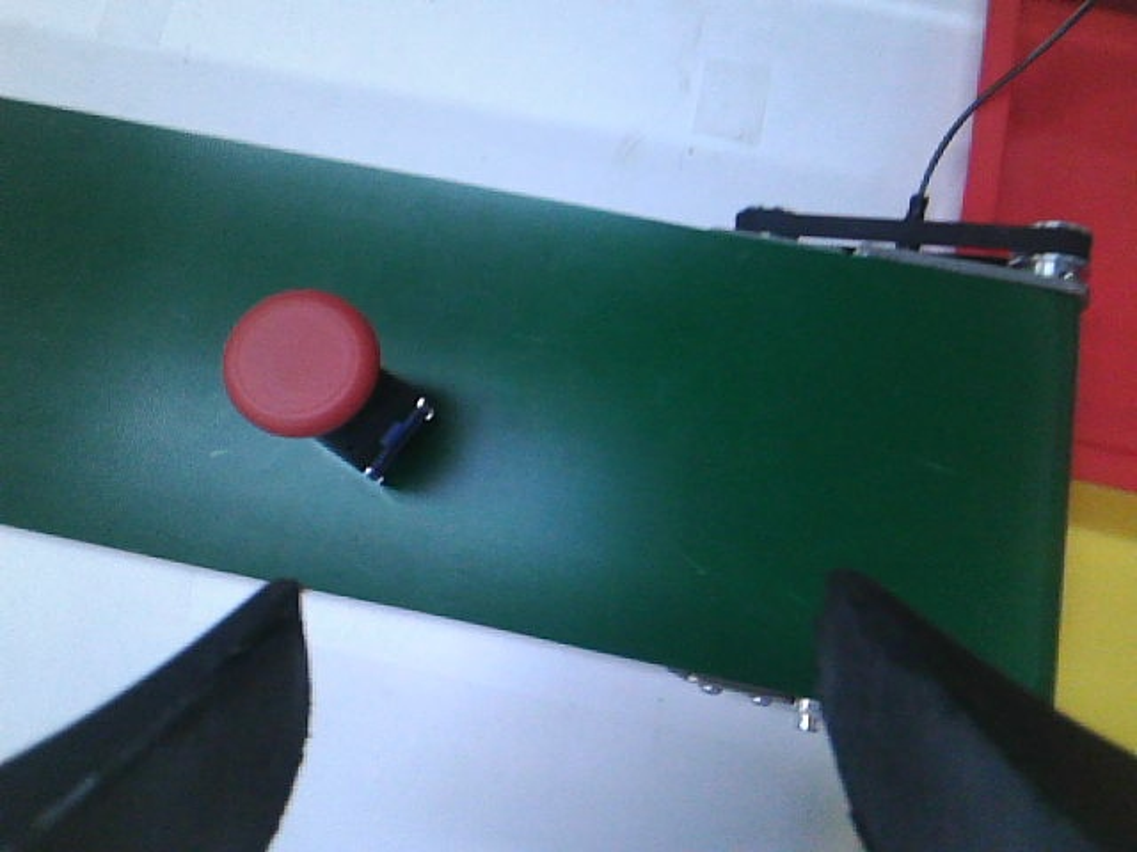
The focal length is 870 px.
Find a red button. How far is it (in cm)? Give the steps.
Pixel: (302, 354)
Opposite edges: (224, 362), (379, 362)
Size in pixels = 379 - 224 = 155 px
Physical size ≈ 3.6 cm
Depth = focal length · physical size / size in pixels = 870 · 3.6 / 155 = 20.2 cm
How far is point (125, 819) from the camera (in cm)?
6.9
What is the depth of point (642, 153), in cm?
38.5
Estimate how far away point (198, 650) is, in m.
0.09
